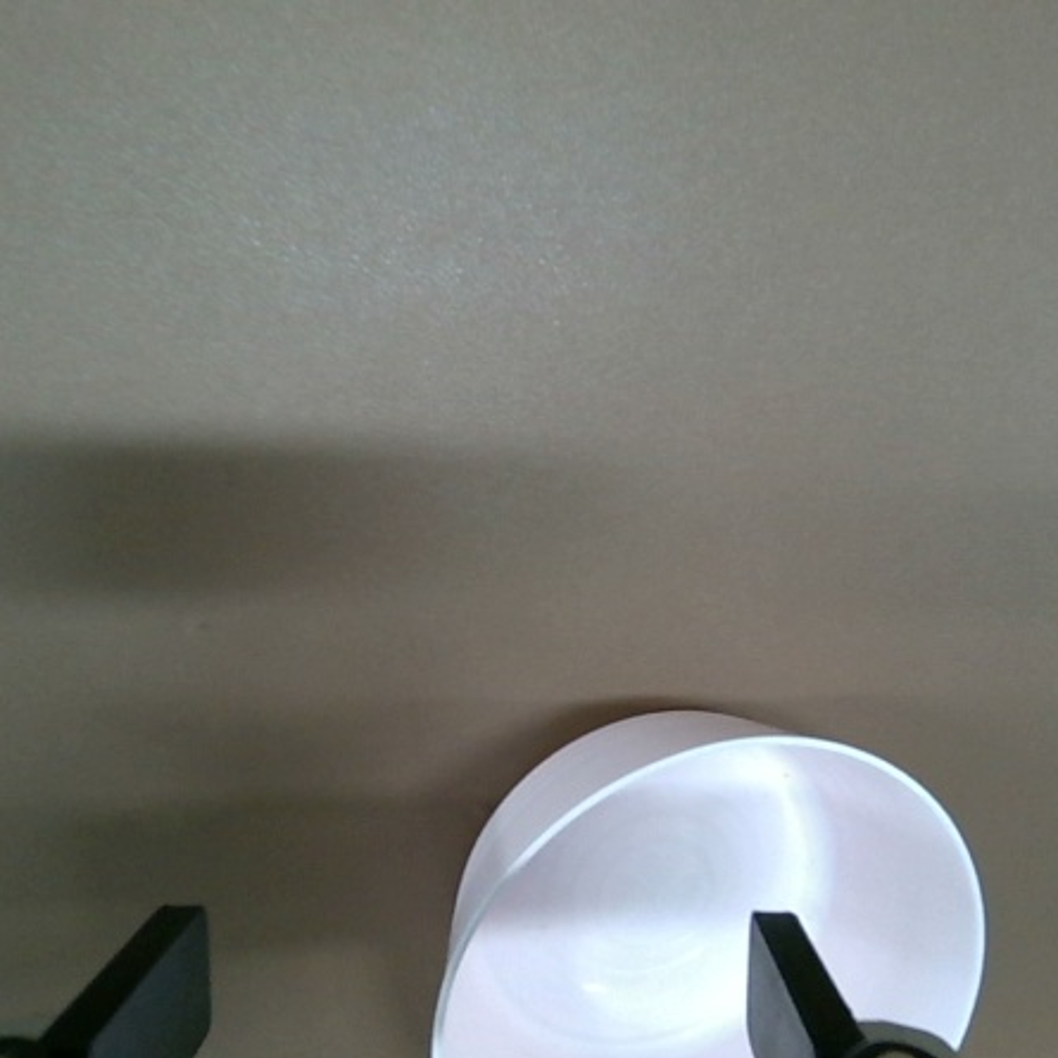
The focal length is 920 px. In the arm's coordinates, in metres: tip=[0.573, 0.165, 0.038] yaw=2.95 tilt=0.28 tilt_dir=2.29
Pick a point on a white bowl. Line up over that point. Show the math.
White bowl: at (588, 1023)
Where the gripper would land: (472, 895)
Error right in the picture ~ 0.033 m
Error up in the picture ~ -0.066 m
Picture right, in the arm's axes = (cos(yaw), sin(yaw)) = (cos(2.95), sin(2.95)) = (-0.982, 0.190)
Picture up, in the arm's axes = (-sin(yaw), cos(yaw)) = (-0.190, -0.982)
Move = error right * picture right + error up * picture up = 0.033 * (-0.982, 0.190) + (-0.066) * (-0.190, -0.982) = (-0.020, 0.071) m
New position = tip + move = (0.573, 0.165) + (-0.020, 0.071) = (0.553, 0.236) m
Distance to move = sqrt((-0.020)**2 + 0.071**2) = 0.074 m
Lined up before moving (within 0.02 m)? 0.074 >= 0.02, so no
